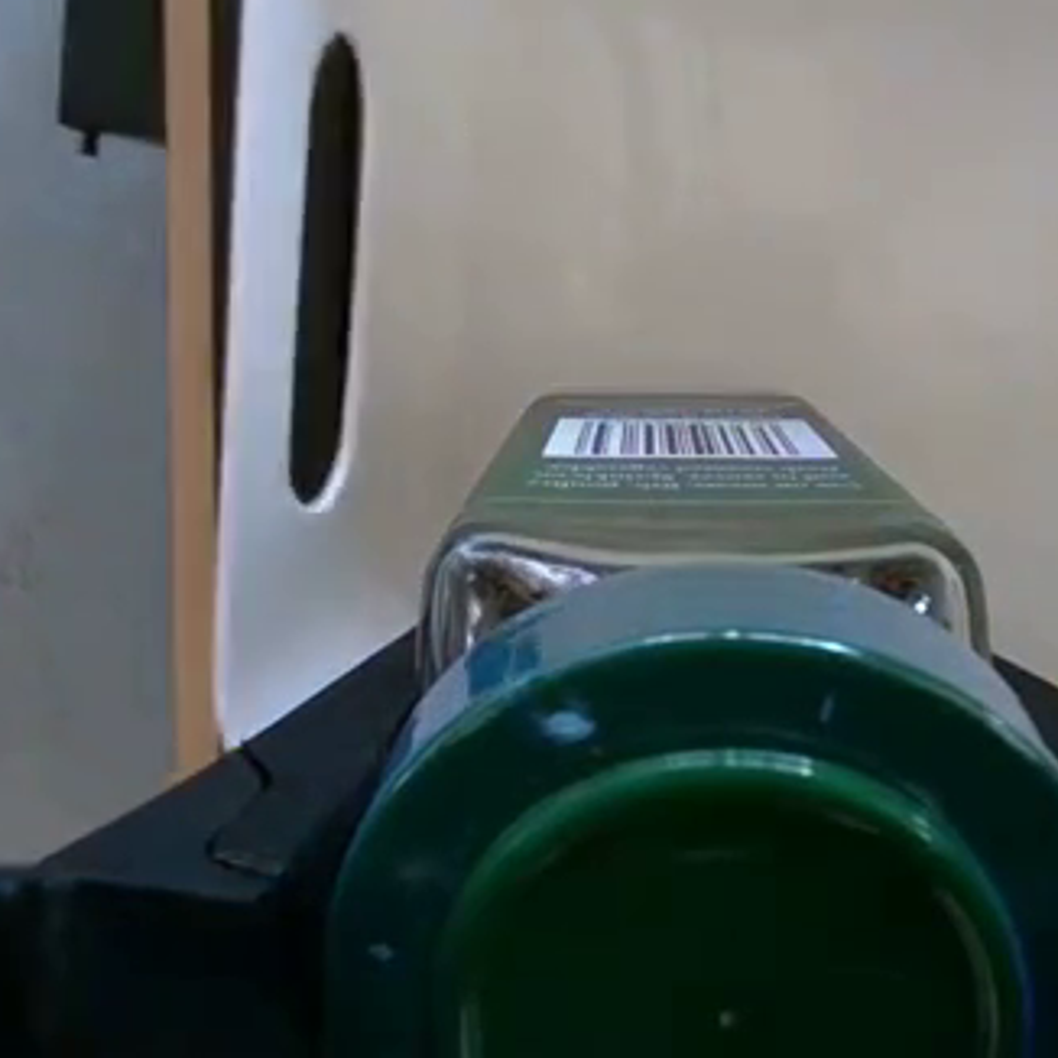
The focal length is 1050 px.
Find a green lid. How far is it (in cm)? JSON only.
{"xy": [731, 907], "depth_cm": 6.0}
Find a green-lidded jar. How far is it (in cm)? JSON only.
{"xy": [731, 842], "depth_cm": 6.0}
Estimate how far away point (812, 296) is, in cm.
17.5
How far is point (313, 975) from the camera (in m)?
0.063
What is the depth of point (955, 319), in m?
0.173
